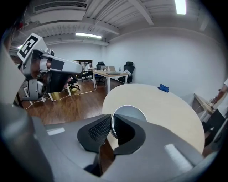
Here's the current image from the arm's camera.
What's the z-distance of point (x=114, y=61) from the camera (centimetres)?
236.9

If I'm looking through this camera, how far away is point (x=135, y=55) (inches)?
61.0

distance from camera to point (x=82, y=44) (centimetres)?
213.8

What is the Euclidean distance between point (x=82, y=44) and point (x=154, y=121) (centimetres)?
378.8

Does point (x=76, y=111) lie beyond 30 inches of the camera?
yes

